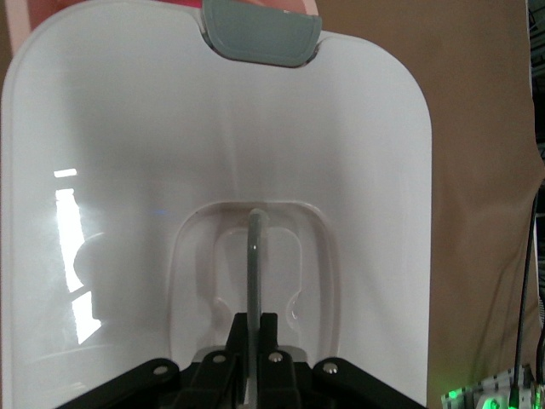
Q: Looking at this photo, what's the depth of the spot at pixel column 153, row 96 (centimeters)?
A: 18.4
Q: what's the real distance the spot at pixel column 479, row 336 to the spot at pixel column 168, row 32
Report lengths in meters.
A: 0.580
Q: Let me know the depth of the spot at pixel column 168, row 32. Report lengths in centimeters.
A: 18.3
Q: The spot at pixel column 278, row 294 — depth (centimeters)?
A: 20.6
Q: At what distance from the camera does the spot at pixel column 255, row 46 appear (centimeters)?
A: 19.5
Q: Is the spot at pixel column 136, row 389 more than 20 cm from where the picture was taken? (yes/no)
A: no
